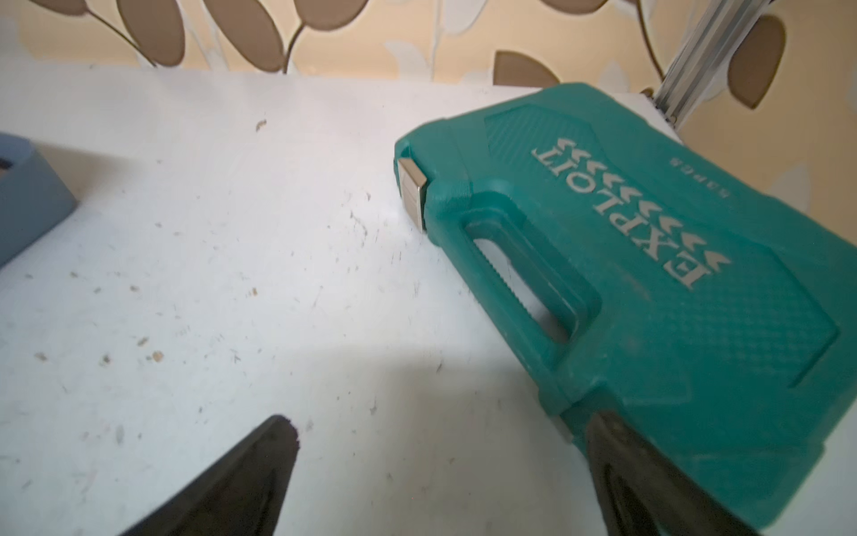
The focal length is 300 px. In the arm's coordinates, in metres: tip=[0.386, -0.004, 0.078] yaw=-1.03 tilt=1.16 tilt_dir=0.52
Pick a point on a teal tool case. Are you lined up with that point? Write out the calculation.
Teal tool case: pixel (697, 287)
Spot straight below the gripper: (430, 467)
Offset right in the image ≈ 0.127 m
Offset up in the image ≈ 0.064 m
Image right, in the arm's axes = (cos(yaw), sin(yaw)) = (cos(-1.03), sin(-1.03)) = (0.515, -0.857)
Image up, in the arm's axes = (-sin(yaw), cos(yaw)) = (0.857, 0.515)
Move = offset right × image right + offset up × image up = 0.127 × (0.515, -0.857) + 0.064 × (0.857, 0.515) = (0.120, -0.076) m
New position = tip + move = (0.386, -0.004) + (0.120, -0.076) = (0.506, -0.080) m
Distance to move = √(0.120² + (-0.076)²) = 0.142 m
Lined up (within 0.02 m)? 0.142 ≥ 0.02, so no
